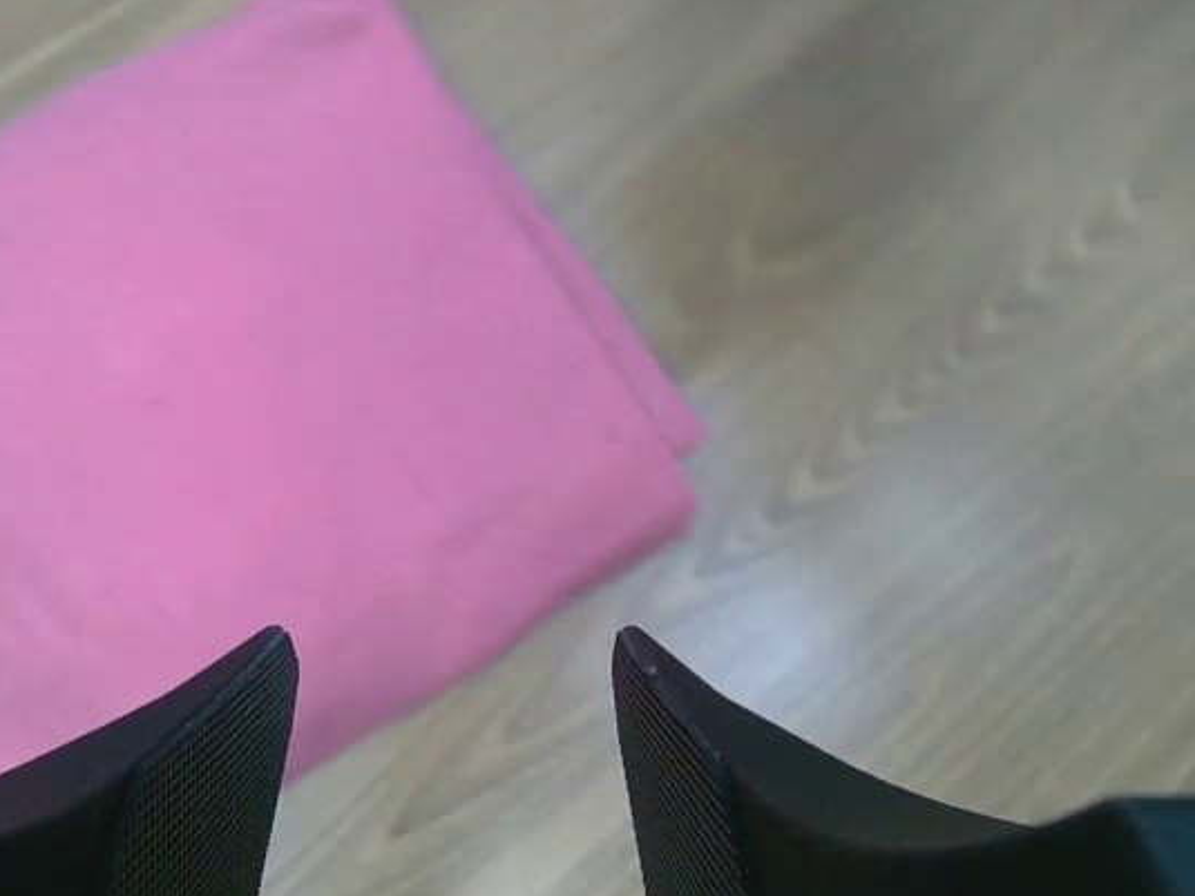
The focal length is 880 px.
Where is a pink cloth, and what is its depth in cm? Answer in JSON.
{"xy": [228, 351], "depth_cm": 25.5}
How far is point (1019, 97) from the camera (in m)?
0.301
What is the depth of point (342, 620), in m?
0.253
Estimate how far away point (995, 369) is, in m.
0.292
